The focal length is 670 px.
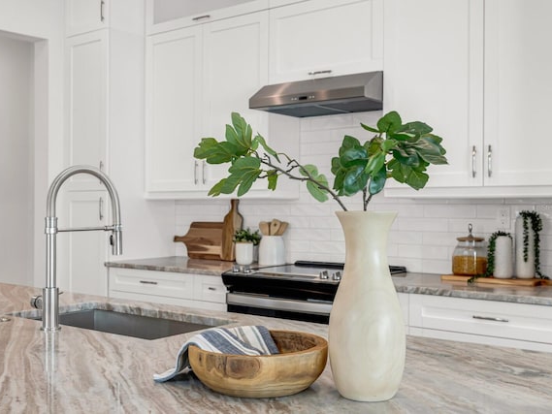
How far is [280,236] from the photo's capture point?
4364 millimetres

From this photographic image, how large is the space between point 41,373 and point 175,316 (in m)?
0.81

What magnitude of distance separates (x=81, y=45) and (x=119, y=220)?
3010mm

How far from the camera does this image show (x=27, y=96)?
600cm

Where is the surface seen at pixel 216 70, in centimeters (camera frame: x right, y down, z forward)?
(-38, -88, 432)

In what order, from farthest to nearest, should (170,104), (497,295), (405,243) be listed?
(170,104) > (405,243) > (497,295)

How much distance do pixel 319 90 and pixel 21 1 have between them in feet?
7.42

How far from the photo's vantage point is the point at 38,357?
1.66 meters

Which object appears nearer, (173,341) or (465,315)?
(173,341)

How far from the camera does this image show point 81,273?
466cm

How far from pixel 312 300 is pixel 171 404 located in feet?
7.19

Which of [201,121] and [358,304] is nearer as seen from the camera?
[358,304]

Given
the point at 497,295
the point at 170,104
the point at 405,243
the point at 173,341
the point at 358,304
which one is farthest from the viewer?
the point at 170,104

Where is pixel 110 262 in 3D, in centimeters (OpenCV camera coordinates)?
(-112, 37, 451)

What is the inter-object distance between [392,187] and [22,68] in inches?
155

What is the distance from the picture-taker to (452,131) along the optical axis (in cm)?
332

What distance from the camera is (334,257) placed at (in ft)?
13.7

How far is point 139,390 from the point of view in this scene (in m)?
1.37

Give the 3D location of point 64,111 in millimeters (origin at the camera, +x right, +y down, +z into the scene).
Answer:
(-1510, -679, 4771)

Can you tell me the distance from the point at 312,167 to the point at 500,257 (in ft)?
7.47

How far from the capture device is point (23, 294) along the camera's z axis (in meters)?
2.76

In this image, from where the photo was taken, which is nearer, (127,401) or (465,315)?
(127,401)

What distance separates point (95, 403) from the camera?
128 cm
